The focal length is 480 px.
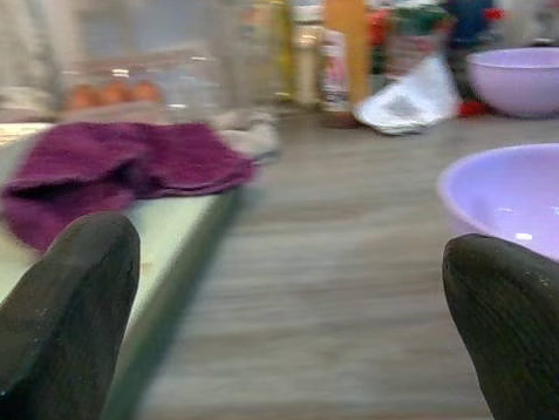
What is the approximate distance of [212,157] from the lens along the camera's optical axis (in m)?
0.39

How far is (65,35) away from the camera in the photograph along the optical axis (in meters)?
0.73

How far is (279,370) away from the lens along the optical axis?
0.22 m

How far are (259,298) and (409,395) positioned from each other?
0.10 metres

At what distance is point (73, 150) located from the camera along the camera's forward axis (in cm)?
32.0

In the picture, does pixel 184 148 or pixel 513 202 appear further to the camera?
pixel 184 148

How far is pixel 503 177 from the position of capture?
0.27 m

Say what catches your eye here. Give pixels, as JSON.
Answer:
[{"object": "bowl", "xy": [552, 208]}]

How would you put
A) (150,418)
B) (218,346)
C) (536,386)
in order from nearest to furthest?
(536,386)
(150,418)
(218,346)

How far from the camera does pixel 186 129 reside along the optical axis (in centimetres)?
40.3

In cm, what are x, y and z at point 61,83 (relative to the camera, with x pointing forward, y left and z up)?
(75.8, 35.3, 20.4)

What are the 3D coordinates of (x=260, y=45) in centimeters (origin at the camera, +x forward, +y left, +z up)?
(62.8, 2.5, 21.7)

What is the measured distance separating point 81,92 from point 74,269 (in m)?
0.62

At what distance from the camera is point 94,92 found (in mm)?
625

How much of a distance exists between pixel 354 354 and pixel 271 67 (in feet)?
1.64

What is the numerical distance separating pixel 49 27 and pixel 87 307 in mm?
788

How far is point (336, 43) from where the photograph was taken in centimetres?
53.4
